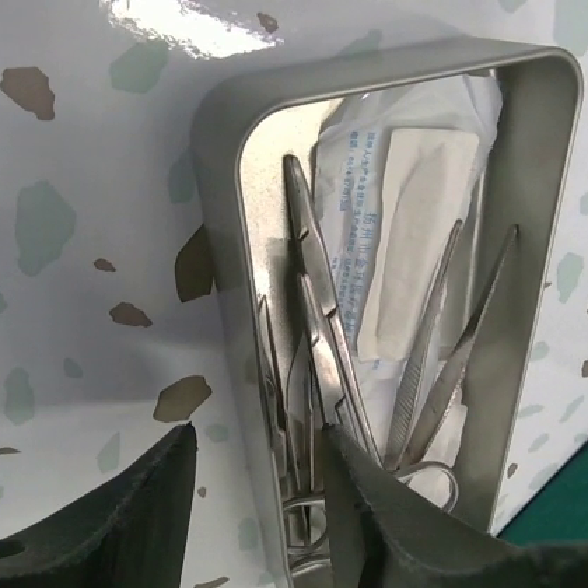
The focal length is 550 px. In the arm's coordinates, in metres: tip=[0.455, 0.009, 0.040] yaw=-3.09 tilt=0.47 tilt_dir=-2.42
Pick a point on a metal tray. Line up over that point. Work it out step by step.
Metal tray: pixel (258, 118)
Going straight down, the gripper lands at: (255, 421)
Error right in the picture ≈ -0.002 m
Error up in the picture ≈ 0.080 m
Picture right, in the arm's axes = (cos(yaw), sin(yaw)) = (cos(-3.09), sin(-3.09)) = (-0.999, -0.052)
Picture up, in the arm's axes = (-sin(yaw), cos(yaw)) = (0.052, -0.999)
Move = error right × picture right + error up × picture up = -0.002 × (-0.999, -0.052) + 0.080 × (0.052, -0.999) = (0.006, -0.080) m
Target = tip + move = (0.455, 0.009) + (0.006, -0.080) = (0.461, -0.071) m
Length of the move = √(0.006² + (-0.080)²) = 0.080 m
Lined up before moving (within 0.02 m)? 0.080 ≥ 0.02, so no
